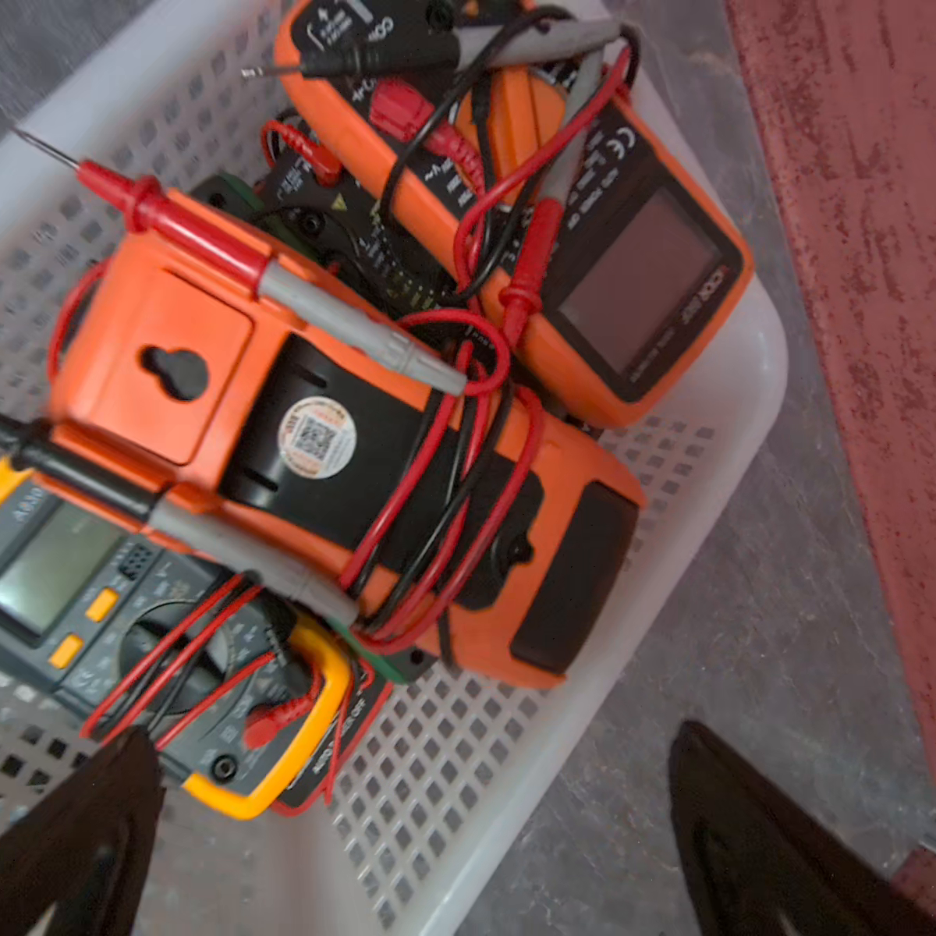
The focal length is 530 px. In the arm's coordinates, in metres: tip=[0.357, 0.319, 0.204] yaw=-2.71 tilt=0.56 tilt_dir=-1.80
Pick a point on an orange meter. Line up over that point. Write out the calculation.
Orange meter: at (331, 454)
Spot straight below the gripper: (336, 641)
Gap right in the image ≈ -0.003 m
Gap up in the image ≈ 0.050 m
Image right, in the arm's axes = (cos(yaw), sin(yaw)) = (cos(-2.71), sin(-2.71)) = (-0.908, -0.418)
Image up, in the arm's axes = (-sin(yaw), cos(yaw)) = (0.418, -0.908)
Move = gap right · image right + gap up · image up = -0.003 · (-0.908, -0.418) + 0.050 · (0.418, -0.908) = (0.024, -0.044) m
New position = tip + move = (0.357, 0.319) + (0.024, -0.044) = (0.381, 0.275) m
Length of the move = √(0.024² + (-0.044)²) = 0.050 m
Lined up to begin with (within 0.02 m)? 0.050 ≥ 0.02, so no
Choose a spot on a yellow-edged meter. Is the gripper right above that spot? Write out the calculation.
Yellow-edged meter: at (120, 624)
Spot straight below the gripper: (336, 641)
Gap right in the image ≈ -0.063 m
Gap up in the image ≈ -0.004 m
Image right, in the arm's axes = (cos(yaw), sin(yaw)) = (cos(-2.71), sin(-2.71)) = (-0.908, -0.418)
Image up, in the arm's axes = (-sin(yaw), cos(yaw)) = (0.418, -0.908)
Move = gap right · image right + gap up · image up = -0.063 · (-0.908, -0.418) + (-0.004) · (0.418, -0.908) = (0.056, 0.030) m
New position = tip + move = (0.357, 0.319) + (0.056, 0.030) = (0.413, 0.349) m
Length of the move = √(0.056² + 0.030²) = 0.064 m
Lined up (within 0.02 m)? 0.064 ≥ 0.02, so no
